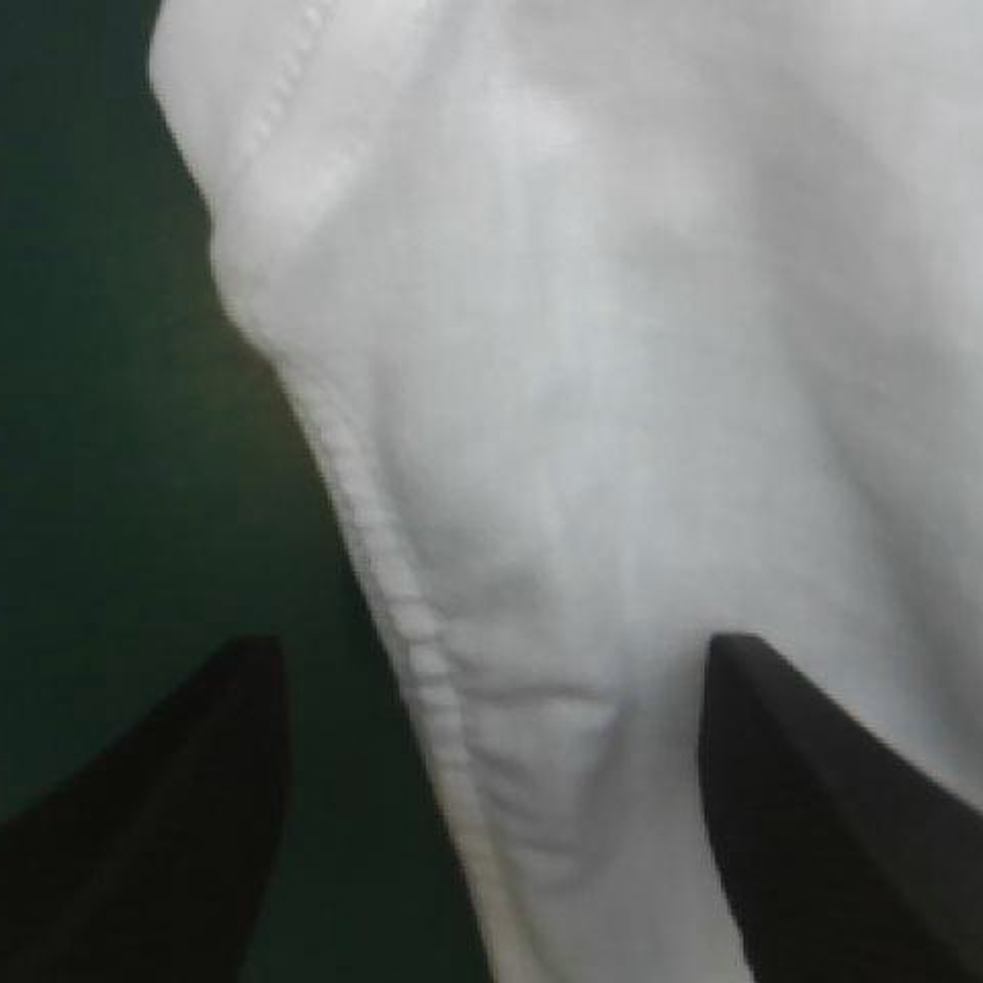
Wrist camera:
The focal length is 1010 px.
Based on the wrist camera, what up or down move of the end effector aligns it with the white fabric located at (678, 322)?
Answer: up: 4.5 cm
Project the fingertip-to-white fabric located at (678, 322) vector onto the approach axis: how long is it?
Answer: roughly 0.7 cm
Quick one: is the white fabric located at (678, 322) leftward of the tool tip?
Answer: no
